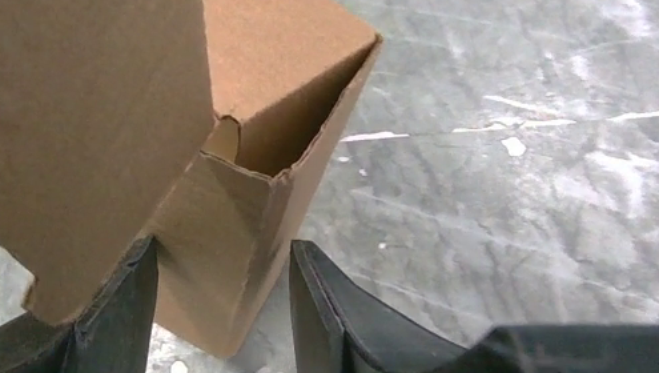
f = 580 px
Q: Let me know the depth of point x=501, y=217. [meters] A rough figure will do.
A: 0.21 meters
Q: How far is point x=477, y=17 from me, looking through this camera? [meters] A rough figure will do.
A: 0.24 meters
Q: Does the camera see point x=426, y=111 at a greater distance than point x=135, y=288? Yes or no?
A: Yes
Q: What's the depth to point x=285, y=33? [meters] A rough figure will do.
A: 0.13 meters
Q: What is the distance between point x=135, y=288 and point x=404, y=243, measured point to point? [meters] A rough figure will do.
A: 0.11 meters
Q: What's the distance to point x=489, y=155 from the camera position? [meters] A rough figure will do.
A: 0.22 meters
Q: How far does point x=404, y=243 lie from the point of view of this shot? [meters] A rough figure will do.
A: 0.21 meters
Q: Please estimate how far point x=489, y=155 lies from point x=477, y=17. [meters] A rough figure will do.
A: 0.06 meters
